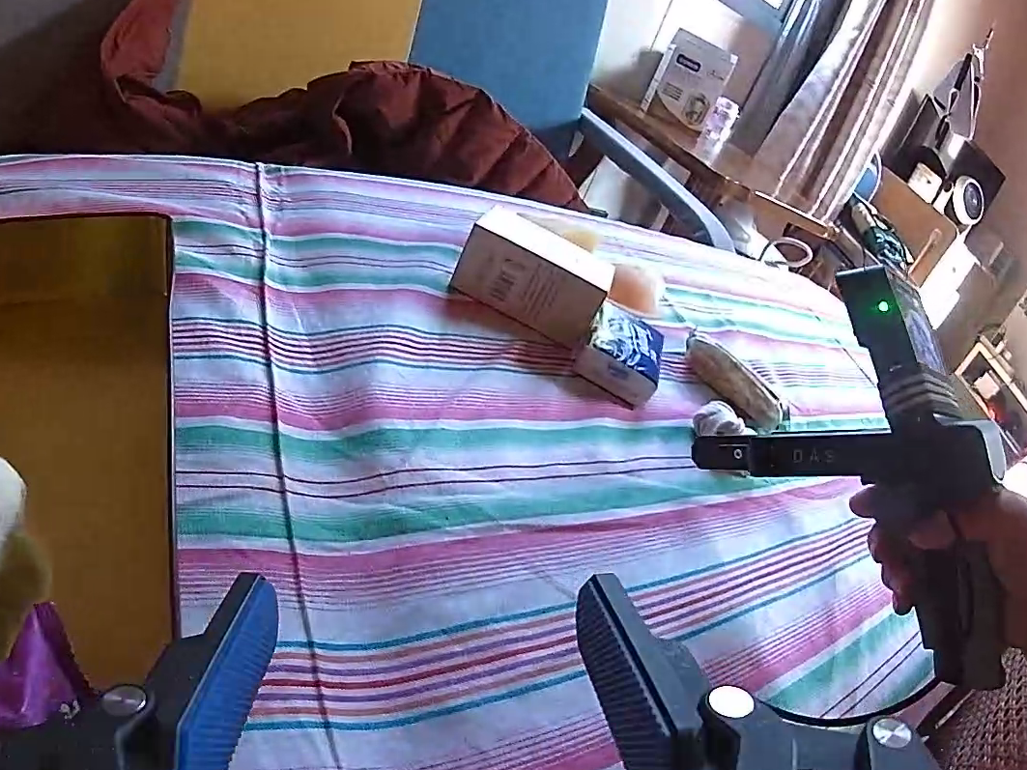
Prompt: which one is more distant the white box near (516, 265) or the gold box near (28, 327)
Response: The white box lies farther out.

